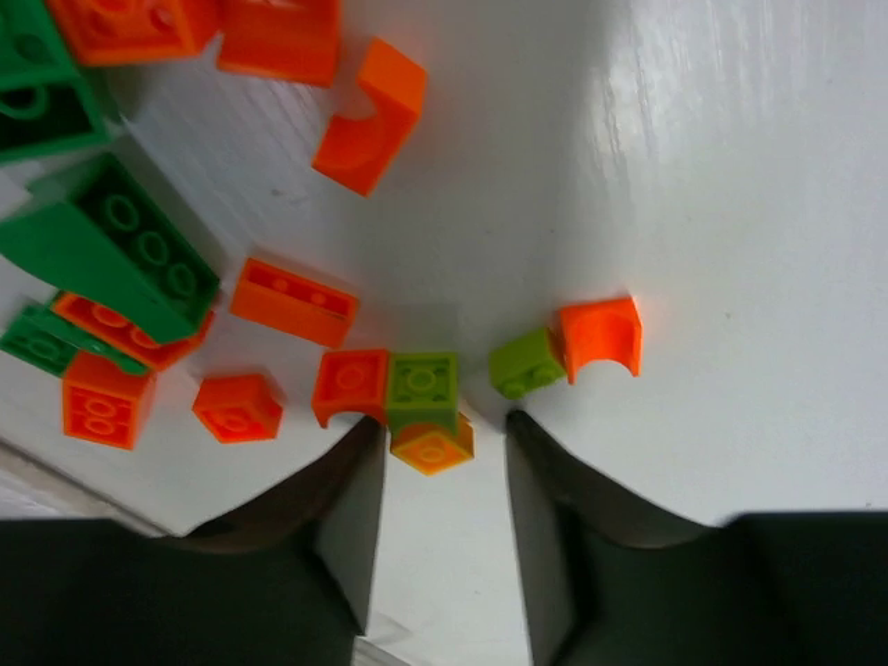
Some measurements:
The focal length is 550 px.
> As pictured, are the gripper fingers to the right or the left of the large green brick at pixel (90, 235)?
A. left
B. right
B.
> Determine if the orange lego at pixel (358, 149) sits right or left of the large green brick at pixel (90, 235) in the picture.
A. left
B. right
B.
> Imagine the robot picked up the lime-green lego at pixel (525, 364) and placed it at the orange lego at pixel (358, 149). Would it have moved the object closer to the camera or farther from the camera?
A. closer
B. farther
A.
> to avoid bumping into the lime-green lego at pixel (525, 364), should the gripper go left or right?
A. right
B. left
B.
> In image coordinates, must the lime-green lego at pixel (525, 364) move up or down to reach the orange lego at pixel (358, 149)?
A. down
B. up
B.
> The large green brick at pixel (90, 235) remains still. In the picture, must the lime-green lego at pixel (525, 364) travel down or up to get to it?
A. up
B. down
A.
